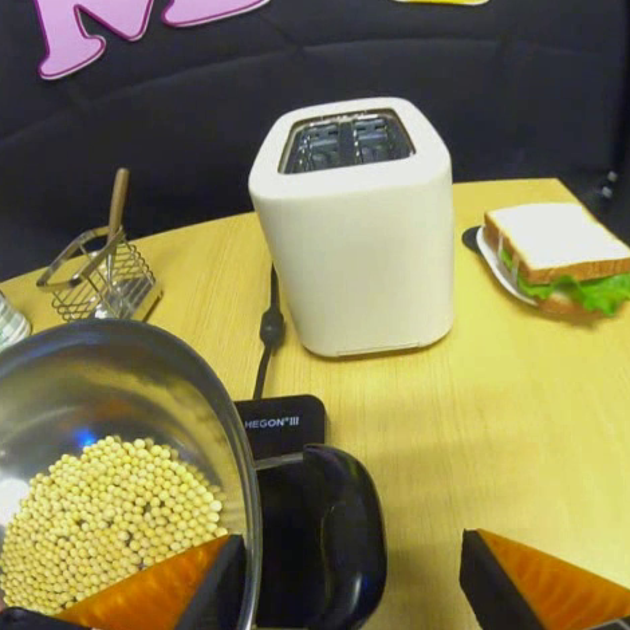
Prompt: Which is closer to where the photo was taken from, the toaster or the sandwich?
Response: toaster

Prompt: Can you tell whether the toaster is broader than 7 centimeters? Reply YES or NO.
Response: YES

